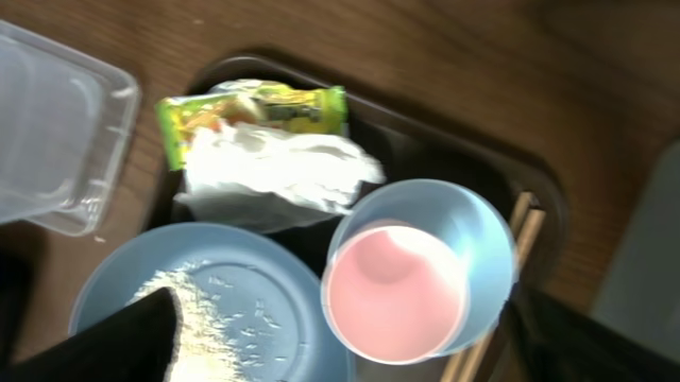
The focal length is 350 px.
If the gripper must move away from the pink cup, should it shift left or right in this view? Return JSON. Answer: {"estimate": "left"}
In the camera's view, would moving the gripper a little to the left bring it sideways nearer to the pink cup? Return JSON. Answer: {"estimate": "no"}
